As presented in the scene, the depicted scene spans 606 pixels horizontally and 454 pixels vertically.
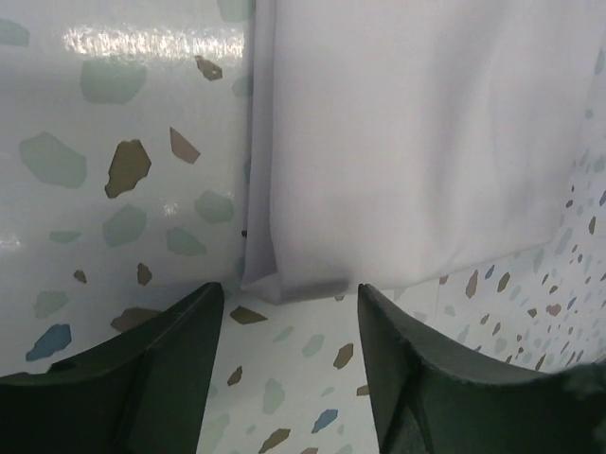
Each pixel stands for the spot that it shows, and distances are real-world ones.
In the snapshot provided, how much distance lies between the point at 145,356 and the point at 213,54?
0.323 ft

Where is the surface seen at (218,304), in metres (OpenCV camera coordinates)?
(-0.033, 0.027, 0.135)

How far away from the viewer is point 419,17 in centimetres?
15.5

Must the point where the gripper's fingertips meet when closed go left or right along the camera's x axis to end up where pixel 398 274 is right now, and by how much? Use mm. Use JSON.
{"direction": "right", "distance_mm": 51}

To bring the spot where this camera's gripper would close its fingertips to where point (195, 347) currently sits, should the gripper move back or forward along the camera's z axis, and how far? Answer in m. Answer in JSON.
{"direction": "back", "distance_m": 0.041}

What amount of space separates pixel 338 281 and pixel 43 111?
0.121 meters

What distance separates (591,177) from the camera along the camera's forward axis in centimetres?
29.6

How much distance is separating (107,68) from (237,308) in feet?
0.331

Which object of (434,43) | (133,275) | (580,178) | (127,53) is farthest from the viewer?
(580,178)

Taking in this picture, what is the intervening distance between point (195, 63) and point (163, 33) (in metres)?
0.013

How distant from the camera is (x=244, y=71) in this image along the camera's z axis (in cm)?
13.2

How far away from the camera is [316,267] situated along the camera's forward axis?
0.155m

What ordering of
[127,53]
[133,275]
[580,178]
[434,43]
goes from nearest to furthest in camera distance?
[127,53] → [133,275] → [434,43] → [580,178]

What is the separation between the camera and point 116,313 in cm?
13.4

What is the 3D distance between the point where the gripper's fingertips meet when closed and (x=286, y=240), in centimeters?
2.0

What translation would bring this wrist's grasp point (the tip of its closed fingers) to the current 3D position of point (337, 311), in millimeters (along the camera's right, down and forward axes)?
(23, 18, 43)

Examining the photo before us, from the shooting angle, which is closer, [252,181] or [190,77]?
[190,77]

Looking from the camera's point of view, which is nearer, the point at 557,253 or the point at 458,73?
the point at 458,73

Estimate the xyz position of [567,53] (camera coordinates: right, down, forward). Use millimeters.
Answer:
(154, -106, 218)

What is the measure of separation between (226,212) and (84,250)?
0.164ft

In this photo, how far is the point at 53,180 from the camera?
0.367 ft

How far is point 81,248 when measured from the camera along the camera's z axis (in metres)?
0.121

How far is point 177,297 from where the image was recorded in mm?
144

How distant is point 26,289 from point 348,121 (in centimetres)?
12.7

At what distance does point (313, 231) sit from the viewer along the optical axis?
0.149 metres

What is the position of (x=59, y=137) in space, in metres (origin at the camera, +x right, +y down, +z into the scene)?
(-0.075, -0.028, 0.109)

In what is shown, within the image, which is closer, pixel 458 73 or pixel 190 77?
pixel 190 77
